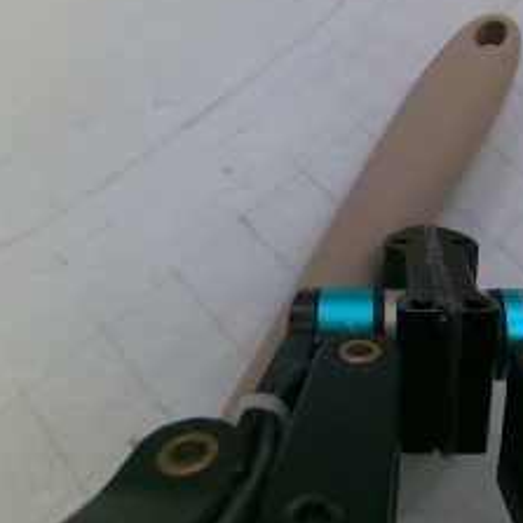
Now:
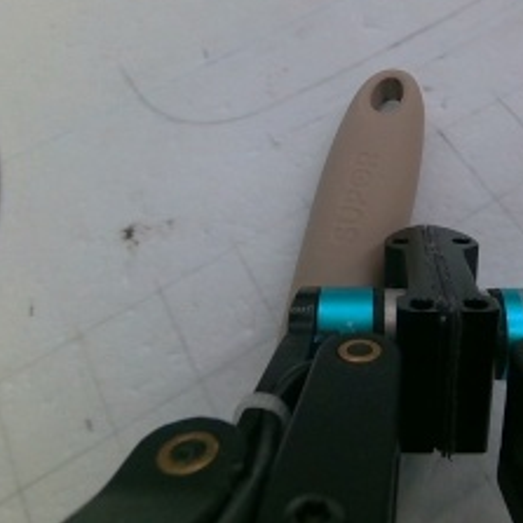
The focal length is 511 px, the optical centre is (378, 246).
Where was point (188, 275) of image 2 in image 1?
out of view
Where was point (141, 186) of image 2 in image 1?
out of view
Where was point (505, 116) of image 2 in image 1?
[310, 188]
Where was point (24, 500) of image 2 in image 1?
out of view
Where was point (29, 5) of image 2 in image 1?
out of view
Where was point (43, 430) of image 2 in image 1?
out of view
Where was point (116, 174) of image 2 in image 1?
out of view
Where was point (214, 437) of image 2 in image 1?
on the gripper
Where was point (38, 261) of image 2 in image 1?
out of view
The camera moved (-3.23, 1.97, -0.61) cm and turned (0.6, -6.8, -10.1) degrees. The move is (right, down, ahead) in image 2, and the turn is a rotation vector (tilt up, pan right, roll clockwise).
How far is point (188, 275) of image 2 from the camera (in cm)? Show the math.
Match in image 1: out of view, so can't triangulate
Estimated depth: about 11.8 cm
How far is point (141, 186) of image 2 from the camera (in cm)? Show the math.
Match in image 1: out of view, so can't triangulate
Estimated depth: about 12.8 cm
